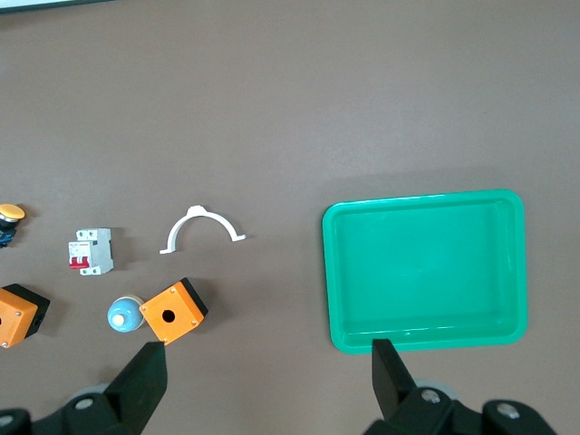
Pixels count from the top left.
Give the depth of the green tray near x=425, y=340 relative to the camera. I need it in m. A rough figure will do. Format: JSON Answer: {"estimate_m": 0.60}
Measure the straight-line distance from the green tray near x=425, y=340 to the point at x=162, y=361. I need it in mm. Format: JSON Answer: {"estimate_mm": 558}
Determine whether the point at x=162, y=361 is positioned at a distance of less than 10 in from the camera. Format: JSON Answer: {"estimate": true}
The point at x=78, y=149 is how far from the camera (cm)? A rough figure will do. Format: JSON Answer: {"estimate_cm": 62}
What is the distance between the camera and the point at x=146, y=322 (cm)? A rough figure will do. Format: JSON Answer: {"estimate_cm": 64}
